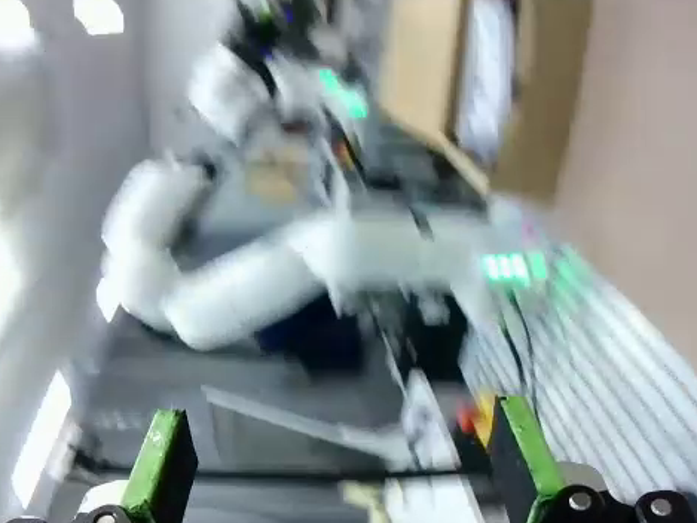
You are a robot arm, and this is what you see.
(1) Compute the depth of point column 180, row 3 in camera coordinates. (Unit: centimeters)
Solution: approx. 494.6 cm
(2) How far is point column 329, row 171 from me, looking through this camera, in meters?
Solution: approx. 2.759 m
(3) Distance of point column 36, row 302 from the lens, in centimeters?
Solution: approx. 280.0 cm
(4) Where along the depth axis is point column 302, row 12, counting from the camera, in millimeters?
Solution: approx. 946 mm
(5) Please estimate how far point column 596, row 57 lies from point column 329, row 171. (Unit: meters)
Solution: approx. 2.305 m
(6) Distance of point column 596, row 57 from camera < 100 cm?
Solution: yes
